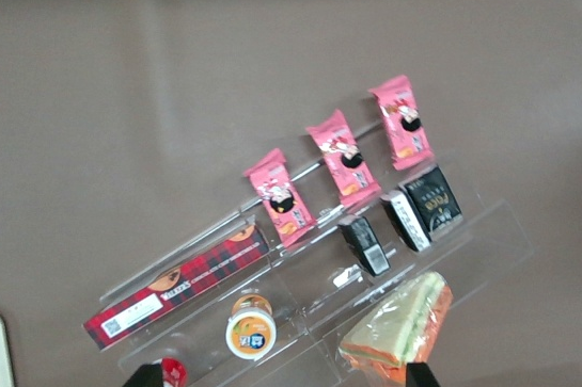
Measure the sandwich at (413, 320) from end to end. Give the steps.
Physical span ≈ 13.9 cm
Edges: (363, 370), (448, 286)
Apparent span = √((448 - 363)² + (370 - 286)²) = 120 px
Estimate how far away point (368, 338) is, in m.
0.422
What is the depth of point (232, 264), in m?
0.504
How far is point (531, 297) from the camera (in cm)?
67.3
